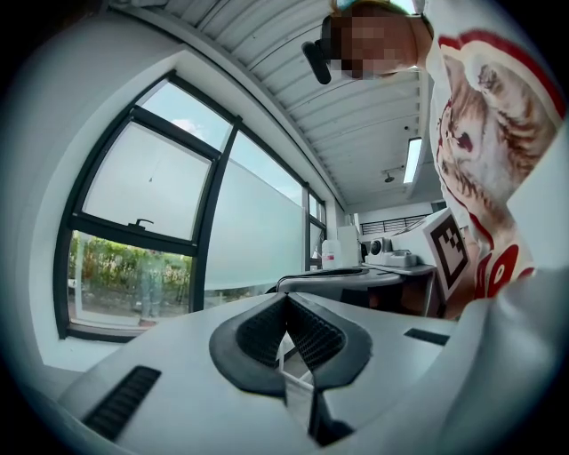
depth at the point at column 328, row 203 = 136.5 in
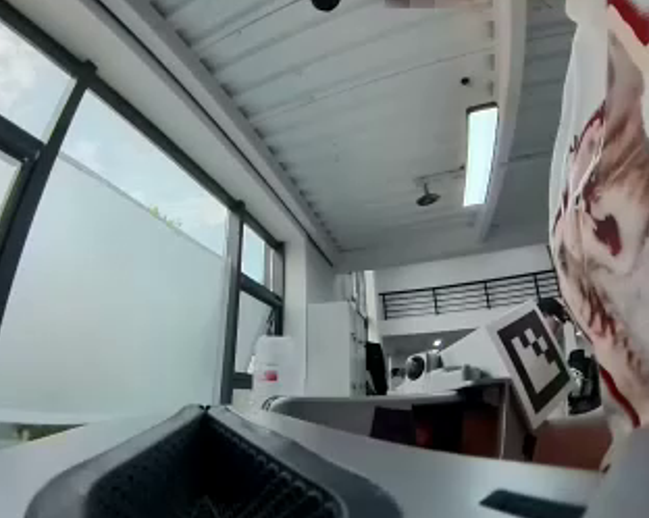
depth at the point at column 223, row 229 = 104.2 in
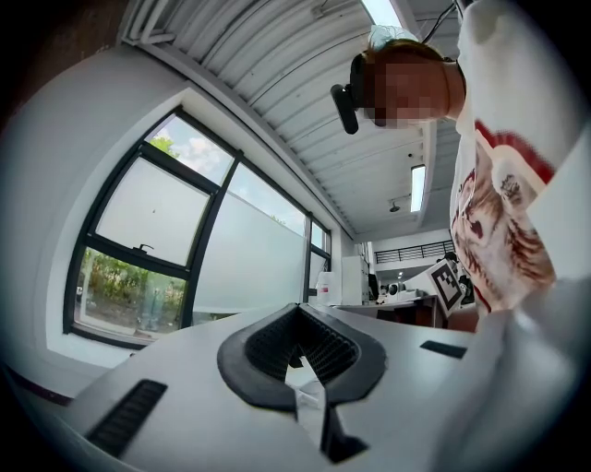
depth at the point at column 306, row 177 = 86.6 in
